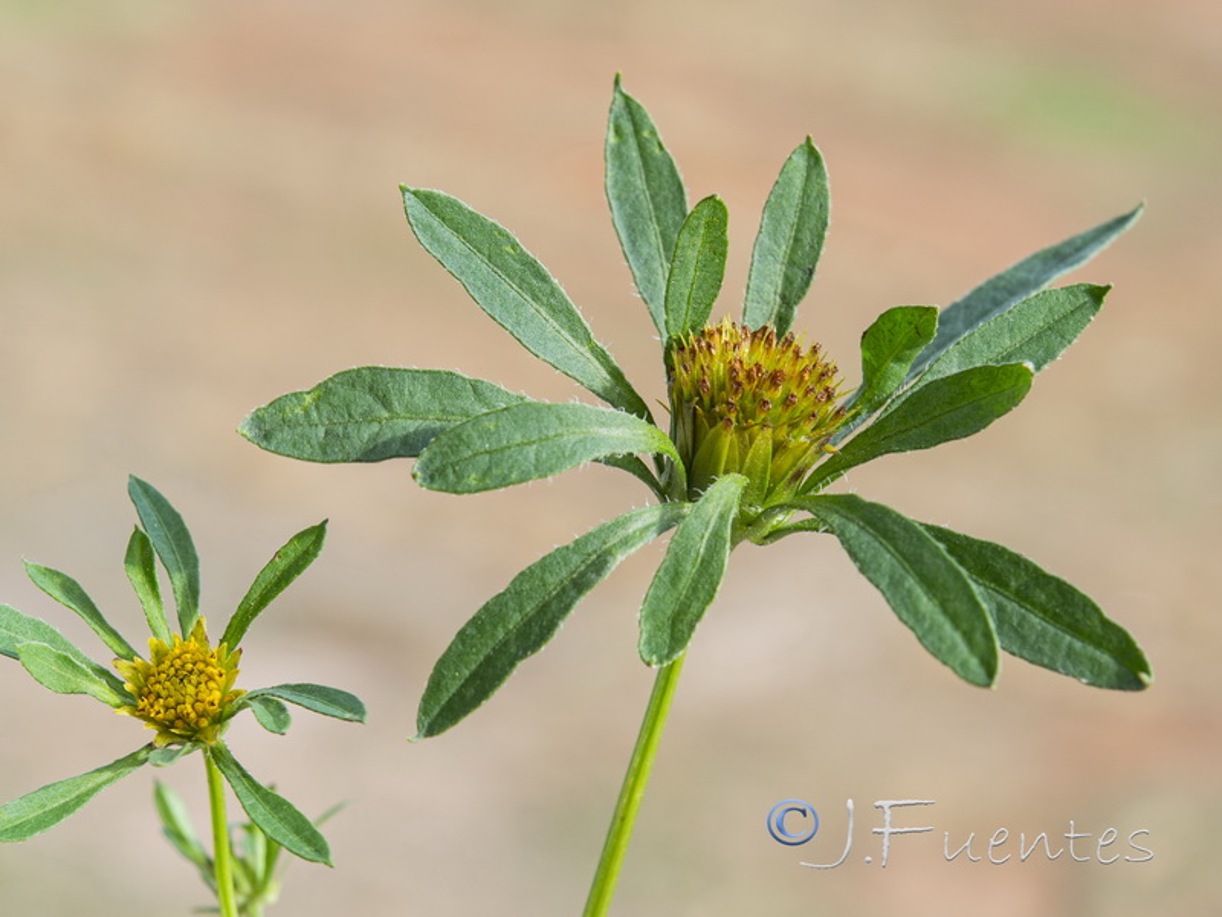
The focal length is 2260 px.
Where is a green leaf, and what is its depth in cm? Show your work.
Pixel: (370, 413)
Opposite edges: (239, 431), (520, 395)
Size in the image = √((520 - 239)² + (431 - 395)²) = 283 px
True size ≈ 2.0 cm
Depth = focal length · true size / size in the image = 2260 · 2.0 / 283 = 16.0 cm
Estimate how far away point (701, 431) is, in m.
0.173
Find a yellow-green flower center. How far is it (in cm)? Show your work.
Pixel: (752, 407)
Opposite edges: (675, 341), (814, 462)
Size in the image = √((814 - 675)² + (462 - 341)²) = 184 px
True size ≈ 1.4 cm
Depth = focal length · true size / size in the image = 2260 · 1.4 / 184 = 17.2 cm
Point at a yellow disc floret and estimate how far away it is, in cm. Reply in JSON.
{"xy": [182, 688], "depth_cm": 17.3}
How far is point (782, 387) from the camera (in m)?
0.174
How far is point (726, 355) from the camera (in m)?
0.174
